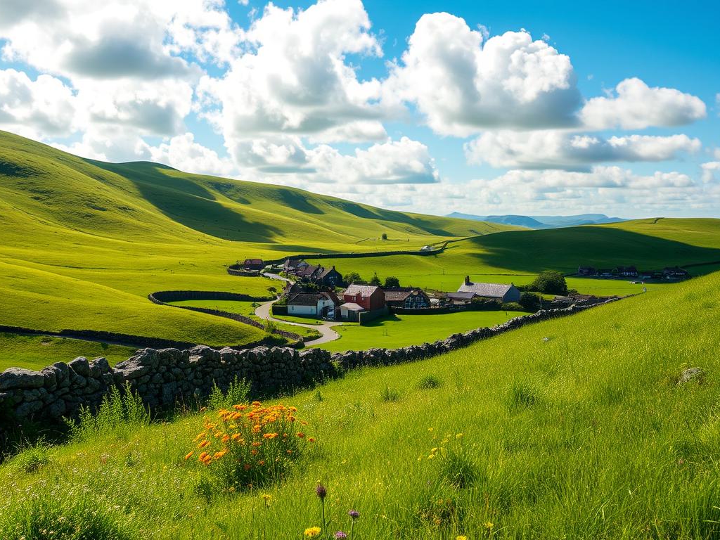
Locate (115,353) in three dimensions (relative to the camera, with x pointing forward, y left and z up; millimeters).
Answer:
(43347, 23140, -7918)

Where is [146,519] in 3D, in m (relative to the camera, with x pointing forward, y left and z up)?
(5.01, 2.32, -2.72)

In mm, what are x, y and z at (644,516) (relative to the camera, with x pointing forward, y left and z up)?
(4049, -2267, -1984)

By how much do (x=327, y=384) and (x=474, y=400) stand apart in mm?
10510

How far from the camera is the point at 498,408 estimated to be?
24.6 feet

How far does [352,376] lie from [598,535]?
642 inches

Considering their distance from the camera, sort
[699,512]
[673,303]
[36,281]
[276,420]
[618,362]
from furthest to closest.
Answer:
[36,281] > [673,303] > [618,362] > [276,420] > [699,512]

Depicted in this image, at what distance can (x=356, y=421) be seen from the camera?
8866mm

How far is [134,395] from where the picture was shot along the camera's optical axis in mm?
14274

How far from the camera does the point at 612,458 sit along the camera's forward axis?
4.97 meters

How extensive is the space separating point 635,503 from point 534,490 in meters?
0.82

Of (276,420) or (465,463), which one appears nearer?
(465,463)

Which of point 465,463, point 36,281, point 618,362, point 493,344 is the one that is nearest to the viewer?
point 465,463

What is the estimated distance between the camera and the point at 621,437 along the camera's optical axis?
5.64m

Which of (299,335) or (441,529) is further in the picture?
(299,335)

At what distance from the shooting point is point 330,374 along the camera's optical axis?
68.0 ft

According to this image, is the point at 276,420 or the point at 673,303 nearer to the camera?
the point at 276,420

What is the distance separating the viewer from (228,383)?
17.1 metres

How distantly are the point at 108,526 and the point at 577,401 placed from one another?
6.37 metres

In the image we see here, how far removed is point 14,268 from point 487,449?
281ft

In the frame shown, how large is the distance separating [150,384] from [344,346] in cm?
4395

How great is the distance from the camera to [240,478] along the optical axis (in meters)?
6.09

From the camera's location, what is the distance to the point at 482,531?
3886mm
